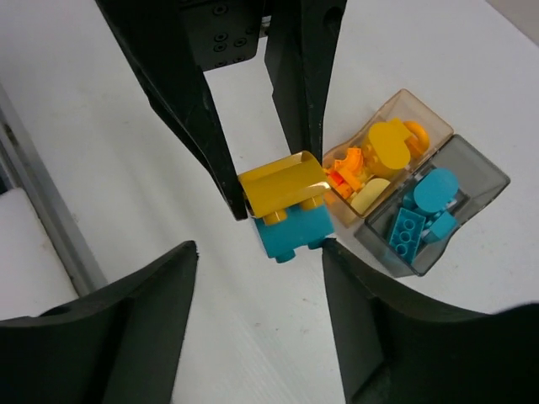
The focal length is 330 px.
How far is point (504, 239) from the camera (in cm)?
40.8
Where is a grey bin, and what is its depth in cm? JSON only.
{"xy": [493, 177], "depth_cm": 37.6}
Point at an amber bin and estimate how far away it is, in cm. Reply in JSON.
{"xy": [408, 108], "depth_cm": 40.7}
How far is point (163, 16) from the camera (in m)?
0.099
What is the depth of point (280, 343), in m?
0.366
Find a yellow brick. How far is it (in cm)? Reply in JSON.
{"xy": [282, 189], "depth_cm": 13.1}
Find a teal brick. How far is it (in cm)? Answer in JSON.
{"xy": [295, 231], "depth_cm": 14.1}
